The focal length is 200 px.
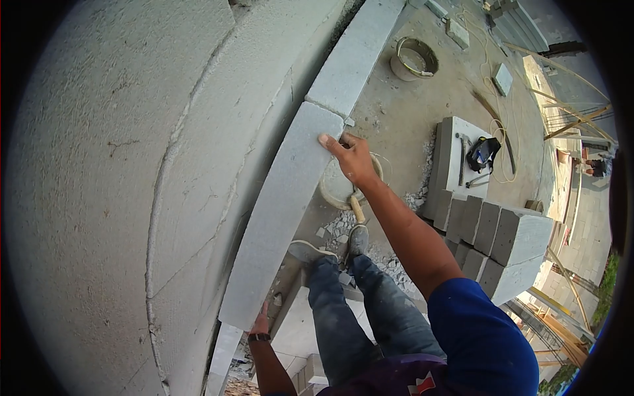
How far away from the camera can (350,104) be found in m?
0.385

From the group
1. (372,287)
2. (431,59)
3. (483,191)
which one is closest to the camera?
(372,287)

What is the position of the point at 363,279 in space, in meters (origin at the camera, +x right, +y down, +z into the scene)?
(0.196, 0.329, 0.802)

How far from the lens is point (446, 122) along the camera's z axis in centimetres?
89.7

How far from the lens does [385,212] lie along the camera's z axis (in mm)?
365

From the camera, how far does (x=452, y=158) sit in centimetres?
87.8

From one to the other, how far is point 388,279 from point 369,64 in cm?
70.7

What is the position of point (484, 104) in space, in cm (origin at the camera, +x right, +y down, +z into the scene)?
(130.2, -76.2, 102.9)

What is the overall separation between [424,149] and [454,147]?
0.208 m

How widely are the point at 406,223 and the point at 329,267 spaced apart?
0.732 meters

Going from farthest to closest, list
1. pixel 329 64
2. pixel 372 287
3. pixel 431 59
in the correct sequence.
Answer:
pixel 431 59
pixel 372 287
pixel 329 64

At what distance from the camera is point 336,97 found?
38.0cm

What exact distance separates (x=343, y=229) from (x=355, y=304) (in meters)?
0.427

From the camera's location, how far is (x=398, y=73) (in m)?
0.923

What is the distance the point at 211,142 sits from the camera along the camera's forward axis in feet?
0.527

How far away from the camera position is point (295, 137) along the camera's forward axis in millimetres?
388

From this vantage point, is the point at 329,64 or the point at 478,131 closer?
the point at 329,64

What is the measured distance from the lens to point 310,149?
39.4cm

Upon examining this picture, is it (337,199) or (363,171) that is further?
(337,199)

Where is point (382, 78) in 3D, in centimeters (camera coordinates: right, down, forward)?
(37.5, -70.9, 96.2)

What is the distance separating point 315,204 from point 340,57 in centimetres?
76.7

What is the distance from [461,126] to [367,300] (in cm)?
100.6
